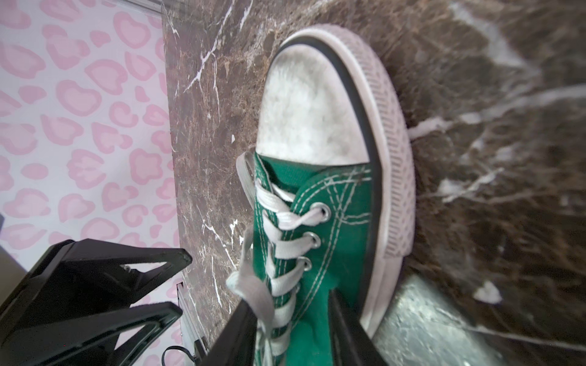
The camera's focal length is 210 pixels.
The horizontal offset in the image from the tool tip to the scuffed white toe cap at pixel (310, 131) is 0.9 cm right.
The horizontal offset in the image from the tool tip to the shoe is 1.7 cm right.
The forward distance from the fingertips along the approach axis to the scuffed white toe cap is 2.5 cm.
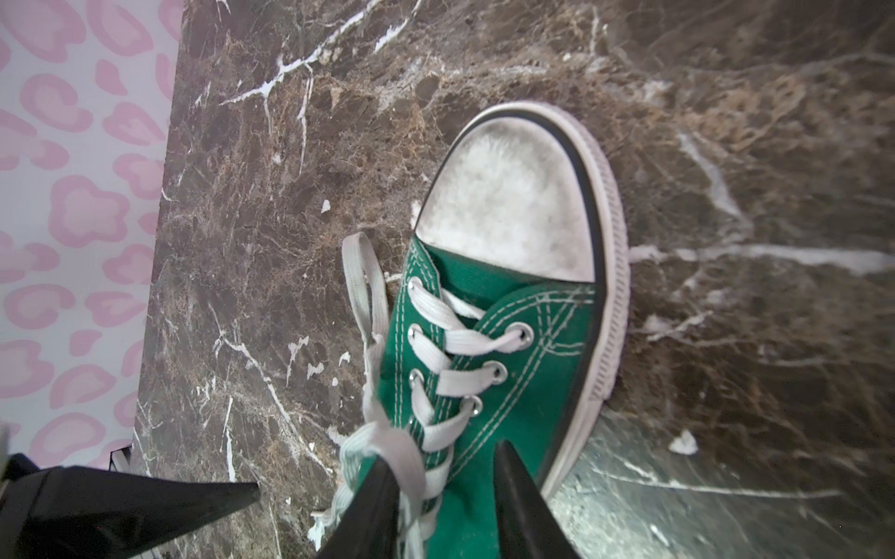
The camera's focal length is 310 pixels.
The horizontal offset in the image from the tool tip to the scuffed white toe cap is 2.1 cm right.
The horizontal offset in the image from the tool tip to the shoe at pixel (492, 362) is 1.8 cm right.
The forward distance from the fingertips along the approach axis to the shoe is 2.6 cm.
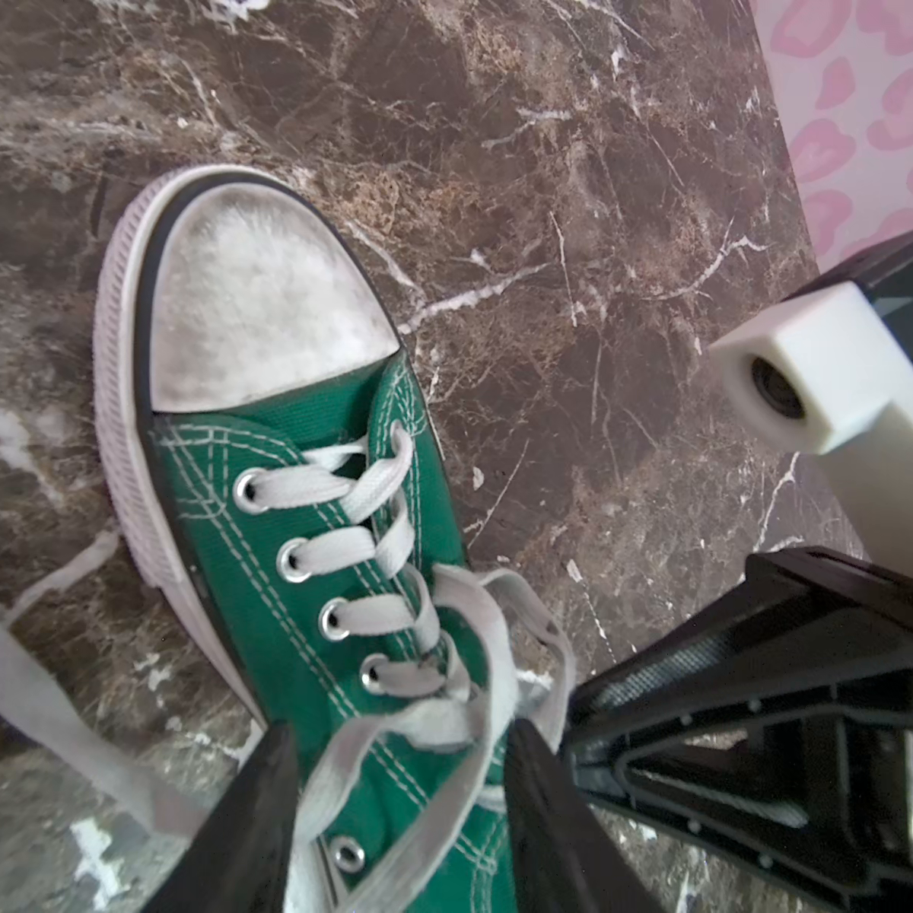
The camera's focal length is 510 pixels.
The horizontal offset in the image from the tool tip to the sneaker at pixel (268, 442) is 2.7 cm left.
The horizontal offset in the image from the tool tip to the scuffed white toe cap is 2.8 cm left.
The forward distance from the fingertips along the approach axis to the sneaker at pixel (268, 442) is 4.2 cm.
